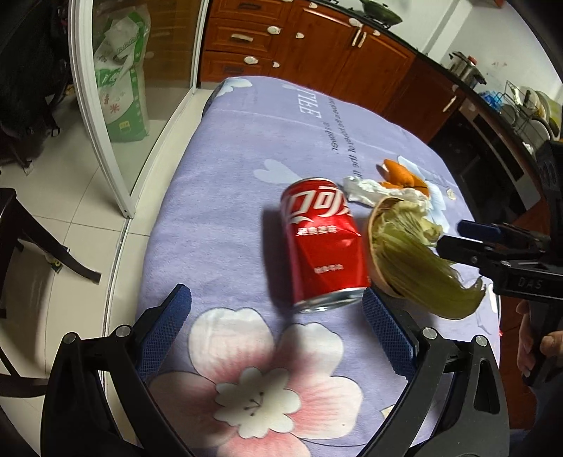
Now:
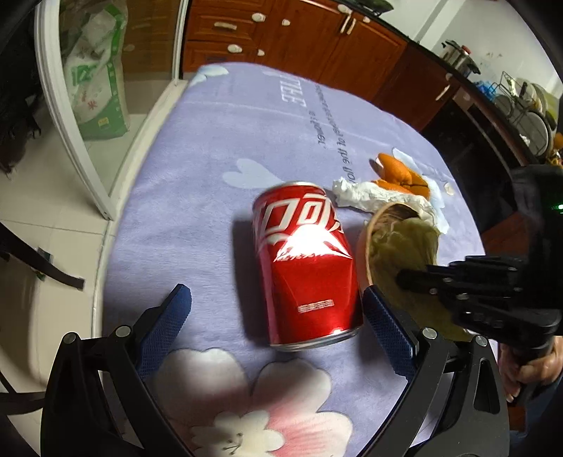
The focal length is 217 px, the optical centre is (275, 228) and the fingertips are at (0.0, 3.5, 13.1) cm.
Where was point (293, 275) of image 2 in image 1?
[311, 246]
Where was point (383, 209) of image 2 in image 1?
[384, 199]
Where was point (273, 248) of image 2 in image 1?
[296, 226]
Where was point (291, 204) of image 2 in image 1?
[309, 193]
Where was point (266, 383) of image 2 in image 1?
[287, 342]
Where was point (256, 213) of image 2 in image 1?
[283, 202]
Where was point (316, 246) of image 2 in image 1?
[330, 225]
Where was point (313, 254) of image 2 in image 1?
[327, 231]
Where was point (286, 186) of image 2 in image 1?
[305, 181]
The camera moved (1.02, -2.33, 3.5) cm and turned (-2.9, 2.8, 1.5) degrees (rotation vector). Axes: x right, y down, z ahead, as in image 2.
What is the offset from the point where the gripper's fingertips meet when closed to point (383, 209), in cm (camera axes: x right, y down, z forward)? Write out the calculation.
Match in image 1: (384, 199)
Lens distortion: too large to triangulate
Estimated depth ~ 15.3 cm
Right of the camera ~ 8.4 cm
Down from the camera ~ -1.5 cm
Offset = (right, down, depth) - fingertips = (8.4, -1.5, 15.3) - (0.0, 3.5, 13.1) = (8.4, -5.0, 2.2) cm
Between the fingers? no
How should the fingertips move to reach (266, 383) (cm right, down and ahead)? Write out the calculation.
Match in image 1: (287, 342)
Lens distortion: too large to triangulate
Estimated depth ~ 11.5 cm
Right of the camera ~ -0.6 cm
Down from the camera ~ 10.1 cm
Offset = (right, down, depth) - fingertips = (-0.6, 10.1, 11.5) - (0.0, 3.5, 13.1) = (-0.6, 6.6, -1.6) cm
Between the fingers? no
